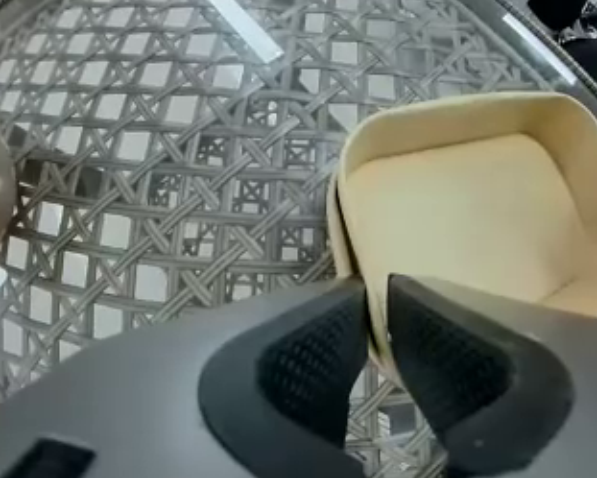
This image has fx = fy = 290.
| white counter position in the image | Not in this picture |
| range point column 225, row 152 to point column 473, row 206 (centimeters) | 15.4 |
